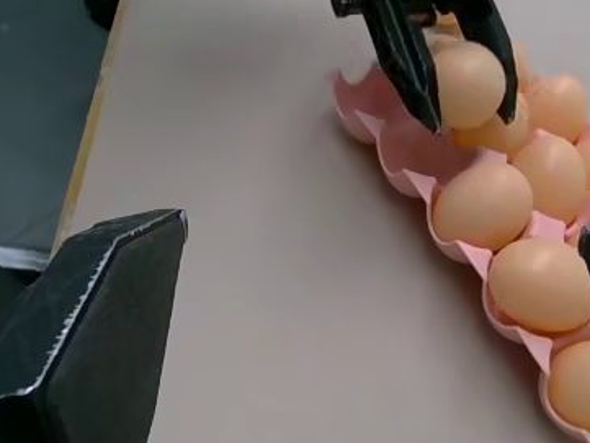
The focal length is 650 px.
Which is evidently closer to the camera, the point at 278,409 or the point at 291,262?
the point at 278,409

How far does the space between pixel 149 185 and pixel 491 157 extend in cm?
16.7

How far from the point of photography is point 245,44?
393mm

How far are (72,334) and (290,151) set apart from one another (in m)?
0.28

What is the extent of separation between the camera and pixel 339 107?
1.127 ft

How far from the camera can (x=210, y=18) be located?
403 millimetres

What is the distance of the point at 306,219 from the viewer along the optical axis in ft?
1.03

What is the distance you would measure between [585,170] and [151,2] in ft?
0.90

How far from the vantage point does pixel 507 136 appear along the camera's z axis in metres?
0.32

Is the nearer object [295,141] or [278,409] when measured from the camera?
[278,409]

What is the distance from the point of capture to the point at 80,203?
0.29 m

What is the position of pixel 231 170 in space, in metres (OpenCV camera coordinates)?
(-0.031, -0.026, 0.325)

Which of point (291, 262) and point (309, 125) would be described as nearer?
point (291, 262)

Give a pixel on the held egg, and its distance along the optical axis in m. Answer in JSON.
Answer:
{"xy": [468, 85], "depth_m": 0.292}

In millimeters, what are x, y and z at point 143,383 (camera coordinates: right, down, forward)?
(-19, 20, 83)

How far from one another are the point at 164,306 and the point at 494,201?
21.8 centimetres

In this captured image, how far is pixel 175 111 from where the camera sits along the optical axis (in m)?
0.34

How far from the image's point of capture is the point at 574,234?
305 mm
